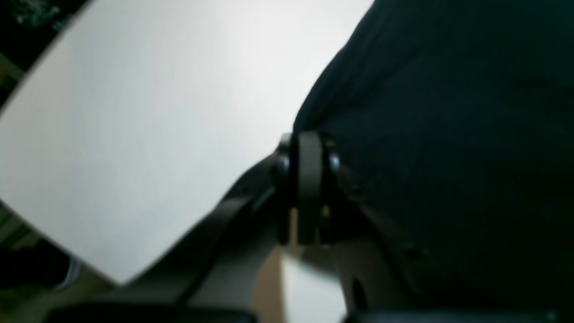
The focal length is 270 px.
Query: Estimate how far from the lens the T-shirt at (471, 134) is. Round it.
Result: Approximately 16 cm
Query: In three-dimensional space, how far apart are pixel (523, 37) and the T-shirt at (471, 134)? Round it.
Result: Approximately 8 cm
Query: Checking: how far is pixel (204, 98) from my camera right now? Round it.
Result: Approximately 20 cm
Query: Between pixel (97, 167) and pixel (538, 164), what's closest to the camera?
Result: Pixel (538, 164)
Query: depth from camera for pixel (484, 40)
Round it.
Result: Approximately 17 cm
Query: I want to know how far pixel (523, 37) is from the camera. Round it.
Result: Approximately 17 cm
